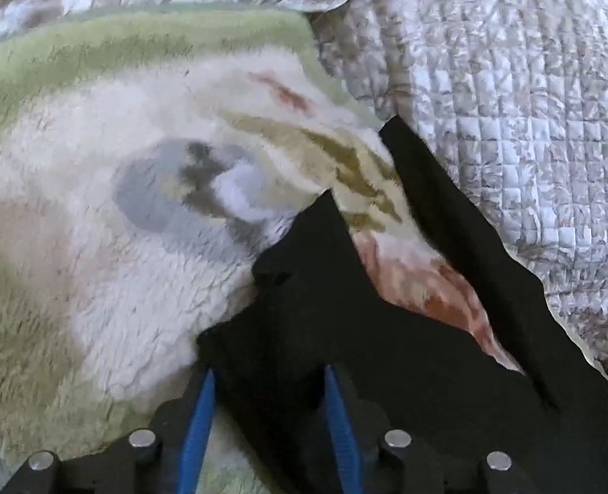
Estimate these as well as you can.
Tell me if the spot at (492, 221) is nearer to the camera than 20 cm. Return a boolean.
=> False
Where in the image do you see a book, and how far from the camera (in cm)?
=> Not found.
